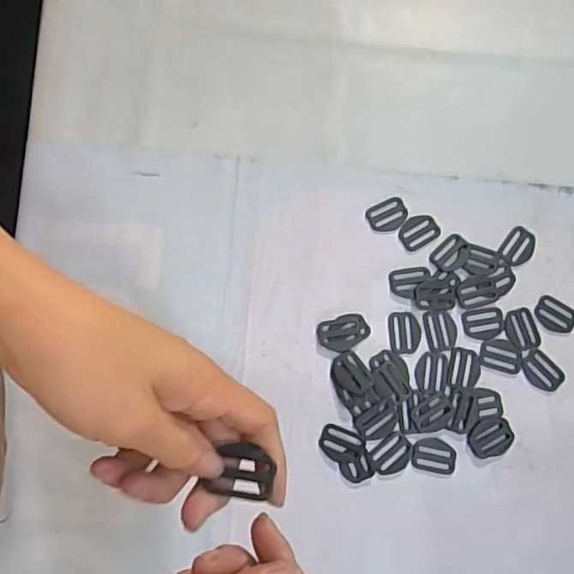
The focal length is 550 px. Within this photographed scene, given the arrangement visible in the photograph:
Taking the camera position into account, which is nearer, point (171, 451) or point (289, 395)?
point (171, 451)

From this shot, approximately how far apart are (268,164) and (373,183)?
0.086m

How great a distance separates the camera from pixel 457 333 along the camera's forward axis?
0.423 m

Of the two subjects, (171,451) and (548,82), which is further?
(548,82)

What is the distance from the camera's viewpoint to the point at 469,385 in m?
0.415

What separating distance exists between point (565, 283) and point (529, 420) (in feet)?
0.366

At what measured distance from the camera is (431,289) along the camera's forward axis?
42.6cm

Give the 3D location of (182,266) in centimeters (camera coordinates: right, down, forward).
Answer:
(-8.2, -1.6, 42.7)

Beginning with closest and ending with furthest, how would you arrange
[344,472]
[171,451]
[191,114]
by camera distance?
[171,451]
[344,472]
[191,114]

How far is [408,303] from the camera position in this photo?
426 millimetres

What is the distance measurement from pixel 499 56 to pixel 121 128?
32.2 cm

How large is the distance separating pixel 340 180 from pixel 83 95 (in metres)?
0.223

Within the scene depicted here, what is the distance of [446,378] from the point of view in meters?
0.417

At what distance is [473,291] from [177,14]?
0.331 m

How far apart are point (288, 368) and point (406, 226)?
5.78 inches

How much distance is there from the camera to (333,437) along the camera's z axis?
1.323 ft

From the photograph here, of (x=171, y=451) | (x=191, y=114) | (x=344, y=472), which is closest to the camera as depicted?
(x=171, y=451)

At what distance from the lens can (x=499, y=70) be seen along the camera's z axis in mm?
462

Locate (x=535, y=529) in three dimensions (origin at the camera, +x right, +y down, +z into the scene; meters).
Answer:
(0.180, 0.176, 0.397)

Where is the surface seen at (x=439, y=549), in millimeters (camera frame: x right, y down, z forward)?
(110, 188, 393)

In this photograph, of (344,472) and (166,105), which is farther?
(166,105)

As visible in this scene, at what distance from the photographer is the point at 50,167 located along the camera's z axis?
0.428 metres

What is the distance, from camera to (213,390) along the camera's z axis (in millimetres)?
229
